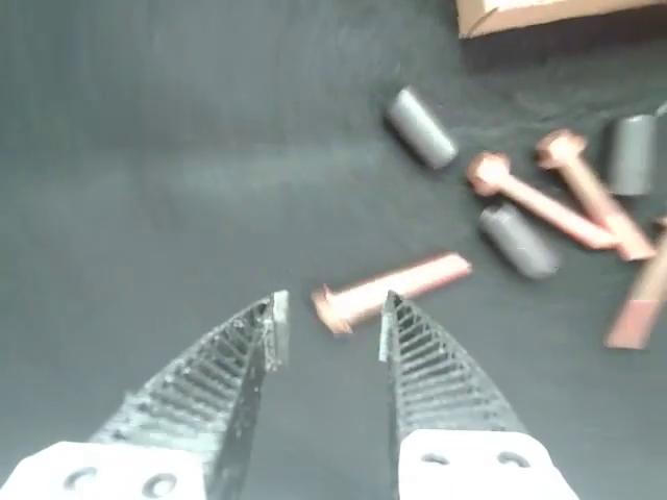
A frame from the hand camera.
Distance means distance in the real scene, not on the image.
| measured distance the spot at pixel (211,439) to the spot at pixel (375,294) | 0.152 m |
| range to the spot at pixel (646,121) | 0.203 m |
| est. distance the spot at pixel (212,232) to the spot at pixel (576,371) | 0.193 m |
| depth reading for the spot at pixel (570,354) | 0.236 m |
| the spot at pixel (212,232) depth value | 0.221 m |
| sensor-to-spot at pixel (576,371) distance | 0.238 m |
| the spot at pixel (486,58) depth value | 0.198 m |
